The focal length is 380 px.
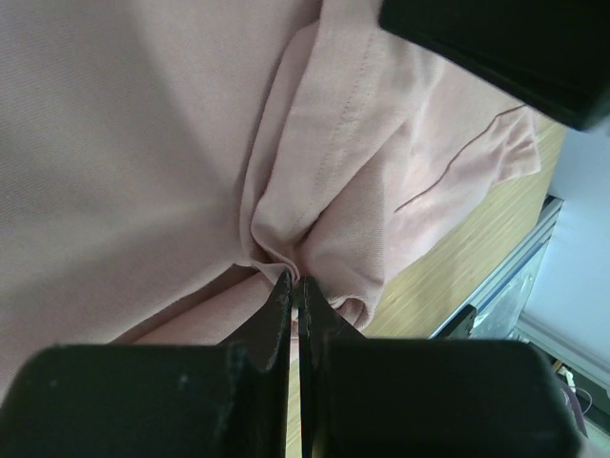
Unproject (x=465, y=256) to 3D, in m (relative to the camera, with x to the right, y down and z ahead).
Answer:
(0.159, 0.025, 0.371)

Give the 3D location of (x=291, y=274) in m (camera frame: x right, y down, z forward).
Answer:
(-0.006, 0.016, 0.140)

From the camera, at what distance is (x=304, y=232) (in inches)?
6.39

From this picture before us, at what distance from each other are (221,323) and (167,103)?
9.2cm

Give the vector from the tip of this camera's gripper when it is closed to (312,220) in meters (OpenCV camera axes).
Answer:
(0.006, -0.023, 0.010)

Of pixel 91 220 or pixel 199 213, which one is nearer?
pixel 91 220

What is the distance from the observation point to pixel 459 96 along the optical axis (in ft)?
0.682

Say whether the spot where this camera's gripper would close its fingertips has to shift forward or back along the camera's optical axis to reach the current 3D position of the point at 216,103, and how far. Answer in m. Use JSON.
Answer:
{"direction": "back", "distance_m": 0.021}

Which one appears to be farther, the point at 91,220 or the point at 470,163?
the point at 470,163

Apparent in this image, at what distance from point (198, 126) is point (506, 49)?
96mm

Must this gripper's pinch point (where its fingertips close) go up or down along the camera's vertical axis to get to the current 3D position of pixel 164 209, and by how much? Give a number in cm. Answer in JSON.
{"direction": "up", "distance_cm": 2.6}

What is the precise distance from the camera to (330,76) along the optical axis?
0.134 m

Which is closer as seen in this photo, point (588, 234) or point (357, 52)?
point (357, 52)

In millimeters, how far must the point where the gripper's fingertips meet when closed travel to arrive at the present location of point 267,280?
29

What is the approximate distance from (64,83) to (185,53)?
35 millimetres

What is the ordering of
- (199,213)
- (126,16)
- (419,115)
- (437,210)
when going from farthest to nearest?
(437,210) > (419,115) > (199,213) > (126,16)

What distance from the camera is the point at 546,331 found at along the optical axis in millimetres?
667

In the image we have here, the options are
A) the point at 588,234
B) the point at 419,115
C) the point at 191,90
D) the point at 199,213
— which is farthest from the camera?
the point at 588,234

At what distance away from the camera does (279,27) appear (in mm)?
130

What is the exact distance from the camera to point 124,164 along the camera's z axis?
0.387ft

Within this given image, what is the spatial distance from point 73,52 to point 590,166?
0.554 metres

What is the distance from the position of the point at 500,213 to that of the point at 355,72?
0.304m

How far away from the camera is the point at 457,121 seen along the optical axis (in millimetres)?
220

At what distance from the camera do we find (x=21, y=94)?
0.309 feet

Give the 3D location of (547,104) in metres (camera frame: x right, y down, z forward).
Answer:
(0.058, -0.030, 0.089)

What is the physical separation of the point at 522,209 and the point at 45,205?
447 mm

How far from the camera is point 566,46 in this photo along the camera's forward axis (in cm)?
8.9
